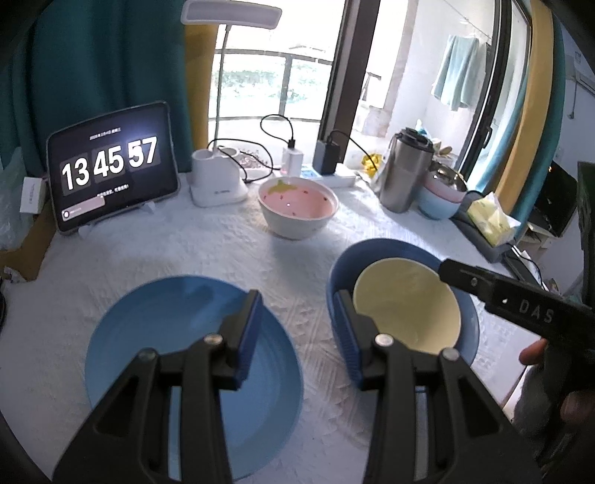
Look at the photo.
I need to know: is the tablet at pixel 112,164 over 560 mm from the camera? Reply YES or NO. NO.
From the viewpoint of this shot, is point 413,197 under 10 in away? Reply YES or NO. NO.
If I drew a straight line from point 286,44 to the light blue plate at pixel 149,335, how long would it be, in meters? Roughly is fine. 2.09
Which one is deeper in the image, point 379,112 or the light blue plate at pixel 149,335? point 379,112
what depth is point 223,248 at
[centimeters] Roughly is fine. 30
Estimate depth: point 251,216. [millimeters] 363
